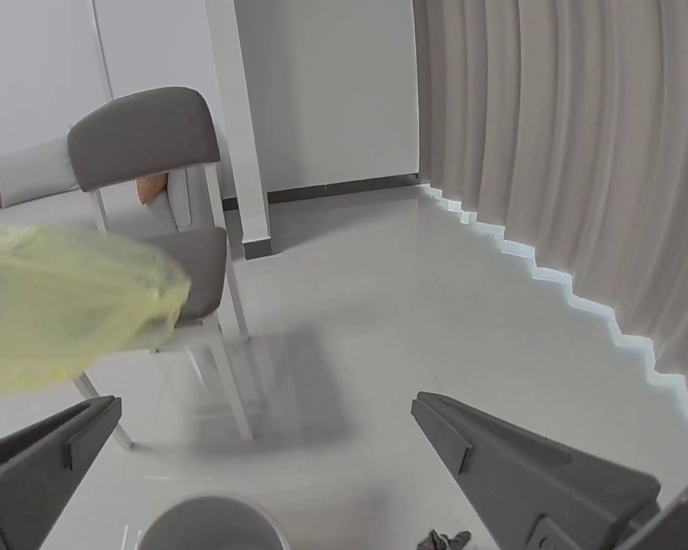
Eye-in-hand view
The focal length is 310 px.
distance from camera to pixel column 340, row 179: 214 centimetres
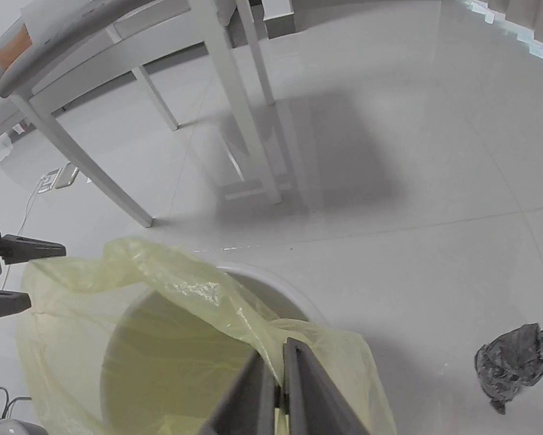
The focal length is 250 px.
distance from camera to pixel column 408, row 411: 30 centimetres
